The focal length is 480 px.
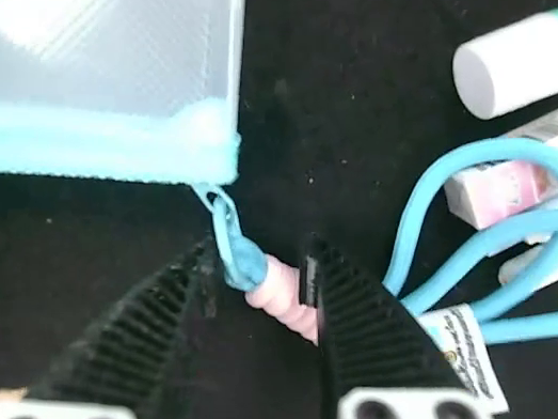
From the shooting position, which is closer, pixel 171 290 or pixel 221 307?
pixel 171 290

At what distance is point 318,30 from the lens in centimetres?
12.6

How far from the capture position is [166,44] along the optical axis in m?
0.12

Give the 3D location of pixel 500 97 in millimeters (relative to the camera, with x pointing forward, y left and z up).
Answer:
(118, -53, 27)

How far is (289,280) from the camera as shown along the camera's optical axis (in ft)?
0.43

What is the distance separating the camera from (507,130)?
14.1 centimetres

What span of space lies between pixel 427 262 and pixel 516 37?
6.7 cm

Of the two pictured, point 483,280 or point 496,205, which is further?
point 483,280

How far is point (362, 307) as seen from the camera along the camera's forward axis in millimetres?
104

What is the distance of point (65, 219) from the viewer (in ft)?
0.43

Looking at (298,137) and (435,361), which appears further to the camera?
(298,137)

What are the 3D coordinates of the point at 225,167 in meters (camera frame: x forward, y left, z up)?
(0.102, 0.011, 0.009)

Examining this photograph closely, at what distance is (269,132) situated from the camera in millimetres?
132

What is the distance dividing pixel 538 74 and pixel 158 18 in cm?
9.4

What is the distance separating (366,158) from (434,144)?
20 mm

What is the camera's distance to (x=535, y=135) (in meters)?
0.13

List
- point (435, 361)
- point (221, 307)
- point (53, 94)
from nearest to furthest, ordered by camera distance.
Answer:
point (435, 361), point (53, 94), point (221, 307)

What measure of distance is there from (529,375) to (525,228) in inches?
2.70

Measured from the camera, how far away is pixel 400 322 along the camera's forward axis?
0.10 m

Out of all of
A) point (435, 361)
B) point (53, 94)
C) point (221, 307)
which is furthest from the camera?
point (221, 307)

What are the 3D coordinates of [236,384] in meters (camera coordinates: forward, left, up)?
(0.154, 0.013, -0.055)

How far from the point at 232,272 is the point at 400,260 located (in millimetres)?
48

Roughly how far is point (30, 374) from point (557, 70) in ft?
0.54
